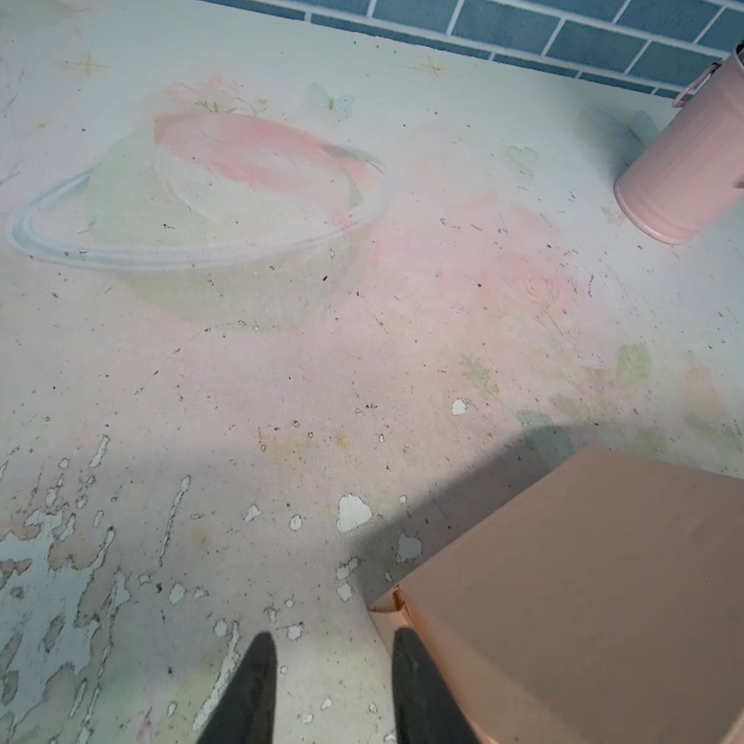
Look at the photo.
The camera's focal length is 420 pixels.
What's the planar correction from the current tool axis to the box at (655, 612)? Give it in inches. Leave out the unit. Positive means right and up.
[4.3, -1.2]
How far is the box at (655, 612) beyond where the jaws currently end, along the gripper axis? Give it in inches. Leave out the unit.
1.3
